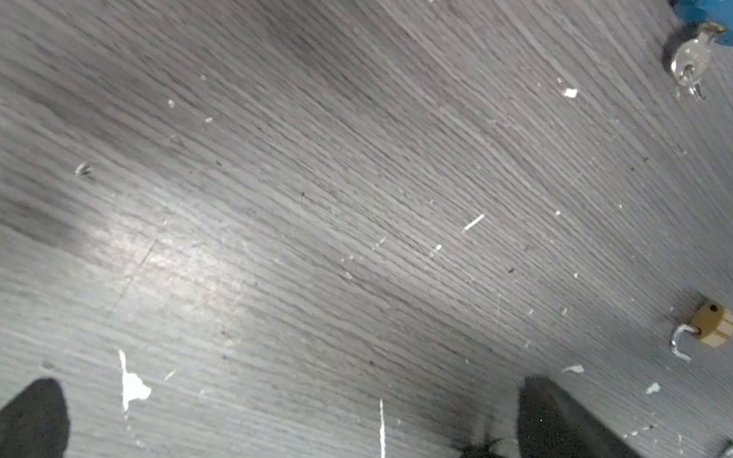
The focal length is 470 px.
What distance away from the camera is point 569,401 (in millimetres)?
98

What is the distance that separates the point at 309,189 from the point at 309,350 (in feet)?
0.191

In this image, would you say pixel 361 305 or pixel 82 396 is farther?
pixel 361 305

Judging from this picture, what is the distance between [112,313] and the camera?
13.2 cm

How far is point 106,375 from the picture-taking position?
0.140 metres

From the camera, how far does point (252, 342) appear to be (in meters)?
0.162

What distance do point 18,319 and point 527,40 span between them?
0.177 m

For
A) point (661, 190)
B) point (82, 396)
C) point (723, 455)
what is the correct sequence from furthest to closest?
point (723, 455)
point (661, 190)
point (82, 396)

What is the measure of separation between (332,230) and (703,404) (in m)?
0.300

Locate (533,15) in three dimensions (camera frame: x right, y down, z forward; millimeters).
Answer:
(56, -68, 162)

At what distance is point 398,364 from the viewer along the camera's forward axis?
0.200m

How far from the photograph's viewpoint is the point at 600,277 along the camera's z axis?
24.2cm

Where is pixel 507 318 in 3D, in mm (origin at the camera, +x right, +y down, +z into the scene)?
(57, 33, 222)

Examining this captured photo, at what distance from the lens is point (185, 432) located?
0.163m

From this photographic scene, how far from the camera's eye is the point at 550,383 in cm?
10.2

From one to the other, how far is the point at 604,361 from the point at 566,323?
0.045m

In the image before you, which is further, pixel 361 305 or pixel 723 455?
pixel 723 455

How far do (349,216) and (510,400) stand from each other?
0.134 m

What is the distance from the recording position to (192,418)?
162 millimetres

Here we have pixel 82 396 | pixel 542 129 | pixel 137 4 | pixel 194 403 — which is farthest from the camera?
pixel 542 129

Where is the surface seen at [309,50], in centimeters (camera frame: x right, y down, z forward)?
(-1.6, -4.8, 12.8)

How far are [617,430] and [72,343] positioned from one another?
0.950 feet

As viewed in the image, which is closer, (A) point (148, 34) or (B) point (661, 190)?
(A) point (148, 34)
